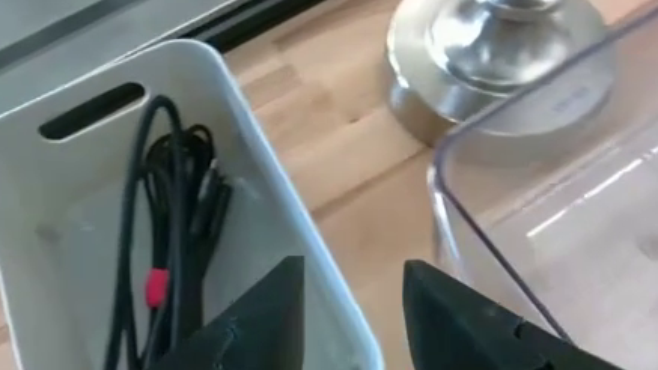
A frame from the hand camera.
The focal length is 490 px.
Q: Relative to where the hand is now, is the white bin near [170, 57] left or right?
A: left
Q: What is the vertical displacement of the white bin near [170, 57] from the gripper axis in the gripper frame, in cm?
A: up by 3.7
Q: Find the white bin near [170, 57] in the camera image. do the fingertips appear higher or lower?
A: lower
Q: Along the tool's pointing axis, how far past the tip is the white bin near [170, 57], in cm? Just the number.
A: 15.7
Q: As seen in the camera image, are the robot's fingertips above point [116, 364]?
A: yes
